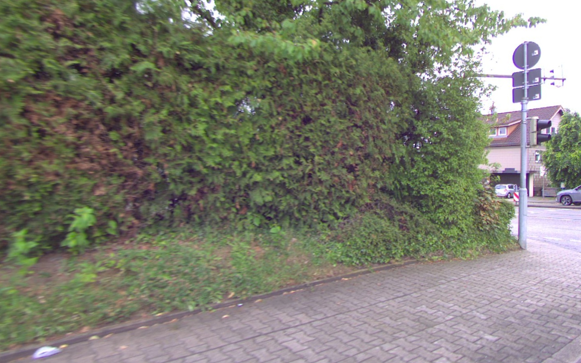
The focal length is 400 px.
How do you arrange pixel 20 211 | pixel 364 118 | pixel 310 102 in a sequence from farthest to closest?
pixel 364 118, pixel 310 102, pixel 20 211

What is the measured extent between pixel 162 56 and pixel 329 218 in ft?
9.20

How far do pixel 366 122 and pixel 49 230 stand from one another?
12.7 ft

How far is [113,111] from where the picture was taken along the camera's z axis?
152 inches

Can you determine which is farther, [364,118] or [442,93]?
[442,93]

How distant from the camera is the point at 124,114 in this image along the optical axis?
4.02 metres

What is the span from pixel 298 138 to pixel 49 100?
2576mm

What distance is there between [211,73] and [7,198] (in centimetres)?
220

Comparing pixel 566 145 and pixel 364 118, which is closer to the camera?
pixel 364 118

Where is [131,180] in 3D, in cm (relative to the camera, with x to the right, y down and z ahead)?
(-159, -2, 416)

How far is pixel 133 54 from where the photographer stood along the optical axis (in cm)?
398

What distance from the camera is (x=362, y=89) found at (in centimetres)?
538

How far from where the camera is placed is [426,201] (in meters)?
6.65

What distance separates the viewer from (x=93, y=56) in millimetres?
3804

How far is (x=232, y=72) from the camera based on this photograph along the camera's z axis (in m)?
4.60

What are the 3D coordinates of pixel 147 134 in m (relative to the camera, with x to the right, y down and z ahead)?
(-1.41, -0.44, 4.07)

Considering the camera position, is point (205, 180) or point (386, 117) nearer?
point (205, 180)

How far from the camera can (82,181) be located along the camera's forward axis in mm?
3790

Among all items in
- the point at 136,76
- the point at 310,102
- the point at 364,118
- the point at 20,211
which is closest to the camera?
the point at 20,211

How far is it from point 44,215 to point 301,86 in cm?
295

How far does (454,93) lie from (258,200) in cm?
423

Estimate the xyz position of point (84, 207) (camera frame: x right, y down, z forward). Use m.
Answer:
(-1.87, 0.22, 3.83)

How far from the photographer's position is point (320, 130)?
501cm
